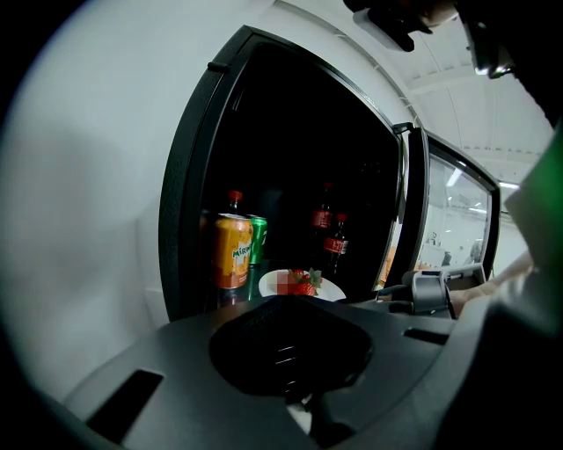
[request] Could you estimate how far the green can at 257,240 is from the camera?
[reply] 29.8cm.
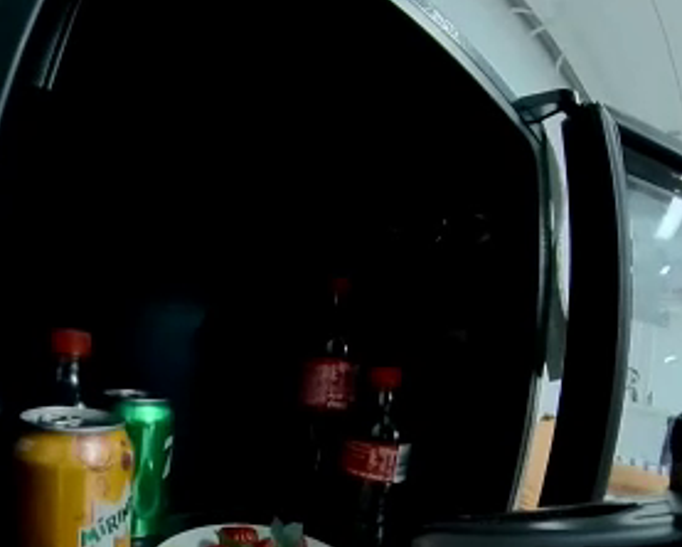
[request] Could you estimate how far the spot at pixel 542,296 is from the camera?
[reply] 29.2cm.
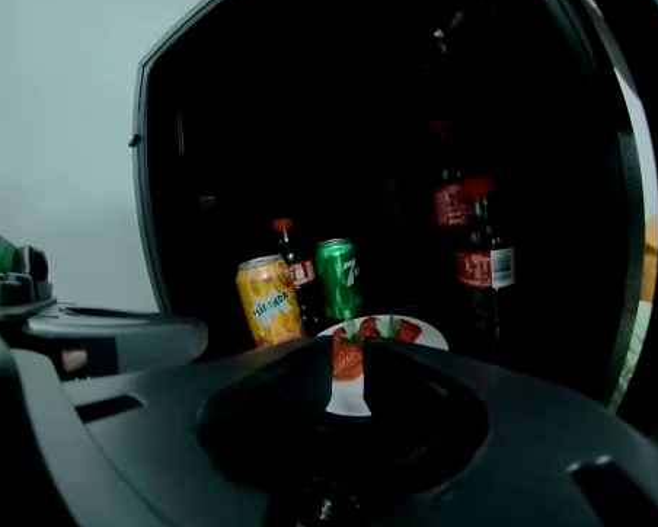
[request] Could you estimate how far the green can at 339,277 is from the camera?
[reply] 30.8cm.
